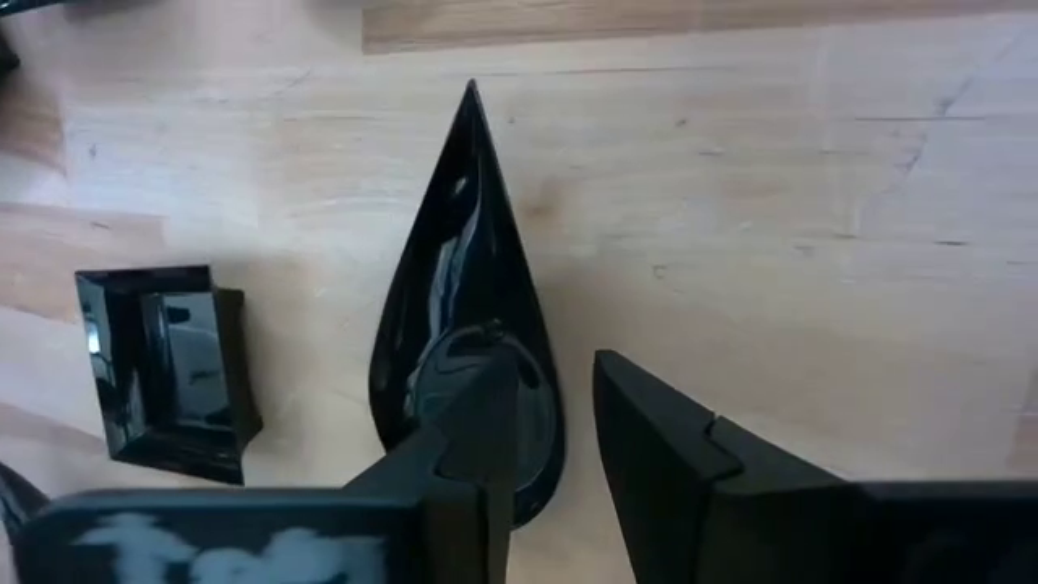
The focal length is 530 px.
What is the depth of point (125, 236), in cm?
17.7
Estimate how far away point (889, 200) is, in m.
0.089
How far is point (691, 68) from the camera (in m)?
0.099
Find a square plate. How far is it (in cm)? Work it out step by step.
Position in the image: (162, 365)
Endpoints: (155, 268), (186, 475)
Span in the image = sqrt((186 - 155)**2 + (475 - 268)**2) = 209 px
Real span ~ 6.3 cm
Distance from the camera = focal length * real span / span in the image = 530 * 6.3 / 209 = 16.0 cm
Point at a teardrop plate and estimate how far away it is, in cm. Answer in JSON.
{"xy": [463, 278], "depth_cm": 10.8}
